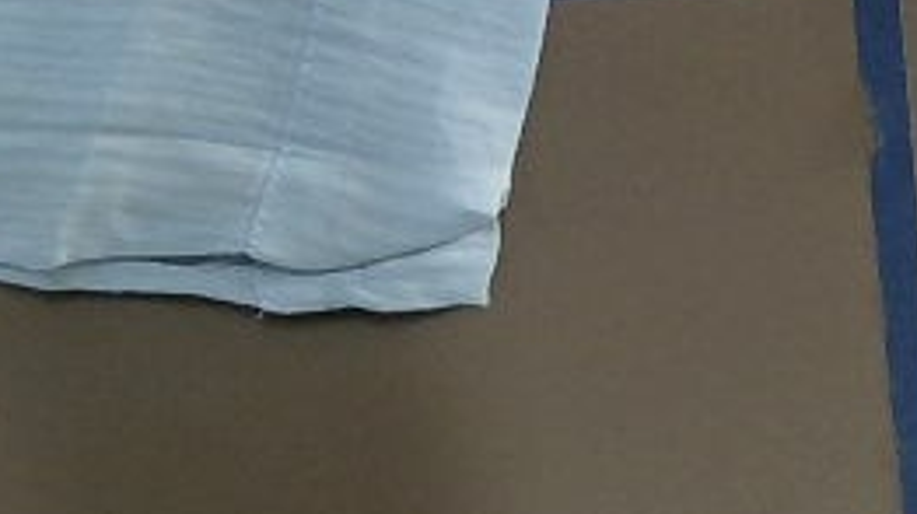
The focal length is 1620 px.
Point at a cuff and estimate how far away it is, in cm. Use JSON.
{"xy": [418, 1], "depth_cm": 34.5}
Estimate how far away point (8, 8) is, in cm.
34.7
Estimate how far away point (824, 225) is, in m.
0.35
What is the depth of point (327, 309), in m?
0.35
